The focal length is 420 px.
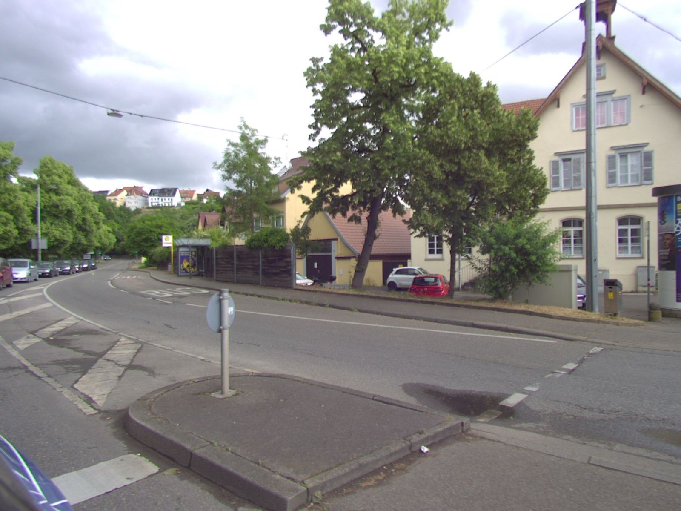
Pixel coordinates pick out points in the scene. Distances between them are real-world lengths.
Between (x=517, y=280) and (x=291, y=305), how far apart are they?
725cm

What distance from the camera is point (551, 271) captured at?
38.1 feet

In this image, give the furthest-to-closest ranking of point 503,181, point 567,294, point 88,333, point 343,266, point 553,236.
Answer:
point 343,266, point 567,294, point 503,181, point 553,236, point 88,333

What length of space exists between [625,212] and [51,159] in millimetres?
68670

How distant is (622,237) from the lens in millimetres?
21816

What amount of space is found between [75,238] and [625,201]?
7274cm

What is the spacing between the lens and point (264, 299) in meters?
16.6

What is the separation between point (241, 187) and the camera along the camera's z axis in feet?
79.8

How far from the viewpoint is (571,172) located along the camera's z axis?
2287cm

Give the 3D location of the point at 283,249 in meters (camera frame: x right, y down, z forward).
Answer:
(-2.60, -0.25, 19.61)

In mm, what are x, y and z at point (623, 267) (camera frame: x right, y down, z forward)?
(14835, 615, 21583)

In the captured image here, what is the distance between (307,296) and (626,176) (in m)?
18.2

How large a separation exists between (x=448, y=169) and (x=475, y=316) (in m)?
4.69

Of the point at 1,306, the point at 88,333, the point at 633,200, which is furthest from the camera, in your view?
the point at 633,200

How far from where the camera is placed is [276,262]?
791 inches

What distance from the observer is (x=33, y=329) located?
1003 cm

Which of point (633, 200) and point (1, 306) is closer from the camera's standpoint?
point (1, 306)

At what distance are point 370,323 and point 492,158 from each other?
20.3ft

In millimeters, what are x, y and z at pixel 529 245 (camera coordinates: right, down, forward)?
(5071, -276, 11126)

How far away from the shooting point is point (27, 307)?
14907mm

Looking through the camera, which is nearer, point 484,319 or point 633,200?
point 484,319

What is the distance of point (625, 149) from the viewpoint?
21506mm

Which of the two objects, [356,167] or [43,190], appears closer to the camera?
[356,167]
